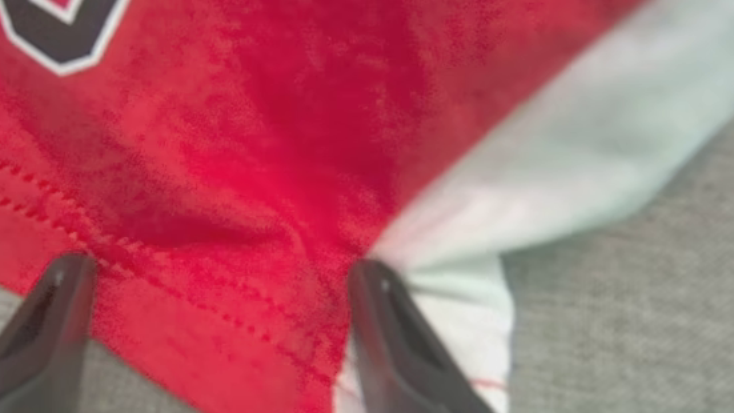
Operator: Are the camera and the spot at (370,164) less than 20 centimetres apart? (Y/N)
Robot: Y
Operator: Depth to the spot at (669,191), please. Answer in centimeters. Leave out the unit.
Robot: 10.9
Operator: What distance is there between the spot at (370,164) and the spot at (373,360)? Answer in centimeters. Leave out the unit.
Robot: 2.7
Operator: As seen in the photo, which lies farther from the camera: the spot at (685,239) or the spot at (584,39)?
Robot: spot at (685,239)
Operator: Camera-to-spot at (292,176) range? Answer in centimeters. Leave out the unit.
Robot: 9.3
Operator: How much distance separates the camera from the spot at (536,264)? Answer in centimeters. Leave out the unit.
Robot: 10.0
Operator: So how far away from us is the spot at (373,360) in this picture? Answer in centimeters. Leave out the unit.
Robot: 8.6
